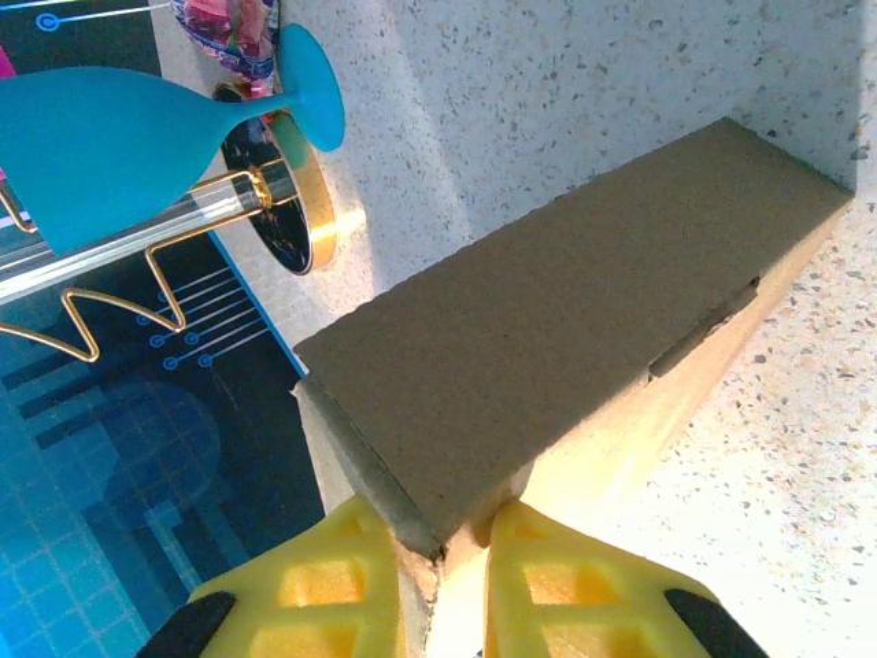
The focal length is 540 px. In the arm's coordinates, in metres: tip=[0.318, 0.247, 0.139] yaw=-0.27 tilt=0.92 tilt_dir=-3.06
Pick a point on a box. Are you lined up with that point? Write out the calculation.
Box: at (530, 370)
Going straight down, the gripper lands at: (716, 322)
Gap right in the picture ≈ -0.003 m
Gap up in the picture ≈ 0.025 m, ignoring height (the point only appears below the landing spot because of the viewpoint)
Picture right, in the arm's axes = (cos(yaw), sin(yaw)) = (cos(-0.27), sin(-0.27)) = (0.964, -0.267)
Picture up, in the arm's axes = (-sin(yaw), cos(yaw)) = (0.267, 0.964)
Move = gap right × picture right + gap up × picture up = -0.003 × (0.964, -0.267) + 0.025 × (0.267, 0.964) = (0.004, 0.025) m
New position = tip + move = (0.318, 0.247) + (0.004, 0.025) = (0.322, 0.272) m
Length of the move = √(0.004² + 0.025²) = 0.025 m
Lined up (within 0.02 m)? 0.025 ≥ 0.02, so no
